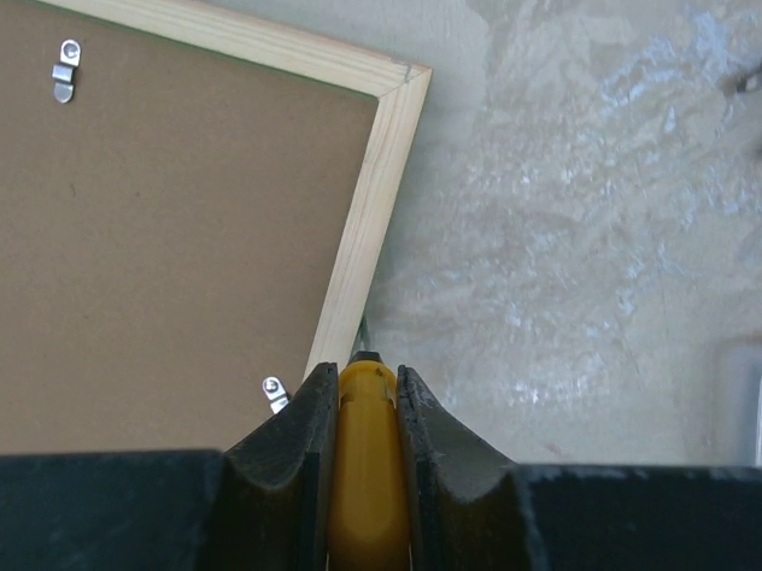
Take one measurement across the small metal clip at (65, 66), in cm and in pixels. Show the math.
Actual size ~ 2.4 cm
Opposite edges: (59, 101), (71, 39)
Size in pixels = sqrt((71 - 59)**2 + (101 - 39)**2) = 63 px
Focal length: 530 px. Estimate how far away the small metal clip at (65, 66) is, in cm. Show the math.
Distance from the camera = focal length * actual size / size in pixels = 530 * 2.4 / 63 = 20.2 cm
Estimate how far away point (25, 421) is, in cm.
22.4
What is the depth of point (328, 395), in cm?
11.4
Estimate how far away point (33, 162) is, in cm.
20.6
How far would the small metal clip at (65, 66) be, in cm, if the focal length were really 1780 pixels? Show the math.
Distance from the camera = focal length * actual size / size in pixels = 1780 * 2.4 / 63 = 67.8 cm
